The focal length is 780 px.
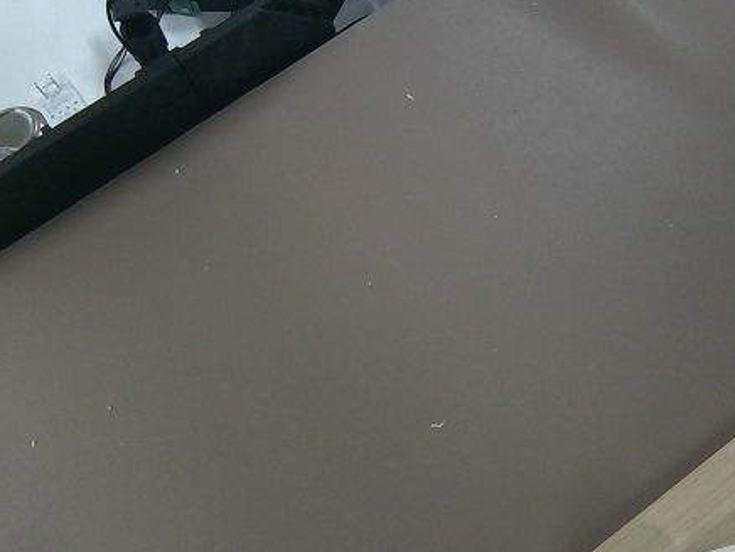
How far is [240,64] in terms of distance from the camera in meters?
0.526

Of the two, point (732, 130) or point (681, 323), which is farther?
point (732, 130)

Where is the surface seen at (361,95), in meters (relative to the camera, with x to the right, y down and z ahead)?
(-0.004, -0.120, 0.524)

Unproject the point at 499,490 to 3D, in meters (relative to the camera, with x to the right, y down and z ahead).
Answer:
(0.069, 0.111, 0.405)

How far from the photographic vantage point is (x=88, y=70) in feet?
2.314

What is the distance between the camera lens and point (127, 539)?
1.398 feet

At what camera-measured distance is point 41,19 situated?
74.1 cm

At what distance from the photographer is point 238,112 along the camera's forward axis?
1.749 feet

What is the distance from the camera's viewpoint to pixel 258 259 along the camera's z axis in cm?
48.4

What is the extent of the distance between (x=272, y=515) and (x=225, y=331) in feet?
0.365

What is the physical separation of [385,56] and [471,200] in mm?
128

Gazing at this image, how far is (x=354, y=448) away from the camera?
0.427 meters

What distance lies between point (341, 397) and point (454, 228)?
0.400ft

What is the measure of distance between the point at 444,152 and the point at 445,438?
18.1 cm

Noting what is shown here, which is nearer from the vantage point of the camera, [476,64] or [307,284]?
[307,284]

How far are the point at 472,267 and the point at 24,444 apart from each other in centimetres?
27.7

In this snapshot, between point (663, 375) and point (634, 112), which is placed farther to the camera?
point (634, 112)

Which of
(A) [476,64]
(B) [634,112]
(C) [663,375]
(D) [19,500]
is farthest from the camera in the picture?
(A) [476,64]

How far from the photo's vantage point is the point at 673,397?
0.410 metres

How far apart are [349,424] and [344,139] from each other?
0.188 m

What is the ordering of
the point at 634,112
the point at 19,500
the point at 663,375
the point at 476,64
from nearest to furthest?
the point at 663,375 → the point at 19,500 → the point at 634,112 → the point at 476,64

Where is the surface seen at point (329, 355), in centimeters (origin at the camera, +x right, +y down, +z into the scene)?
(-2.2, 4.5, 45.1)

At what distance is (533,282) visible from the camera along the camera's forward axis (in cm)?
45.0
